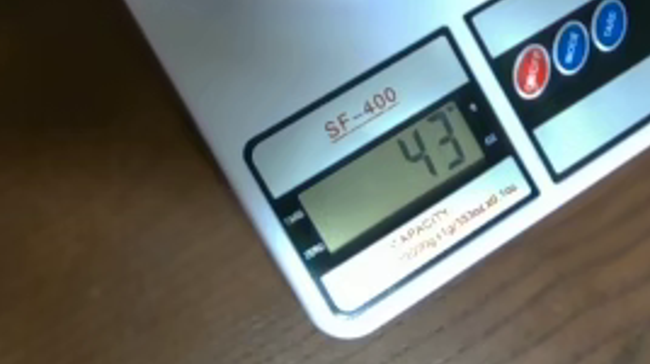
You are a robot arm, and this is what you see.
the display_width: 1.8 cm
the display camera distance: 22.0 cm
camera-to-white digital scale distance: 22.1 cm
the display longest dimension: 5.1 cm
